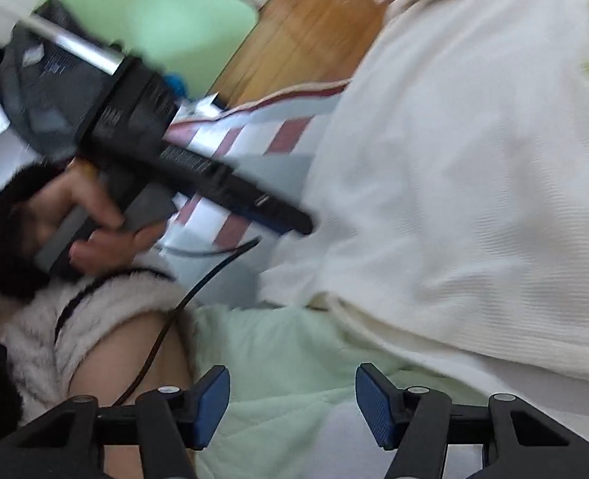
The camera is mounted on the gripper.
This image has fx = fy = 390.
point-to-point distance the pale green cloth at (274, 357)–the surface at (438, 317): 4.1 inches
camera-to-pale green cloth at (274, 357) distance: 9.3 inches
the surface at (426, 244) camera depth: 8.8 inches
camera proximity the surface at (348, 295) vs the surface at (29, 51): the surface at (348, 295)
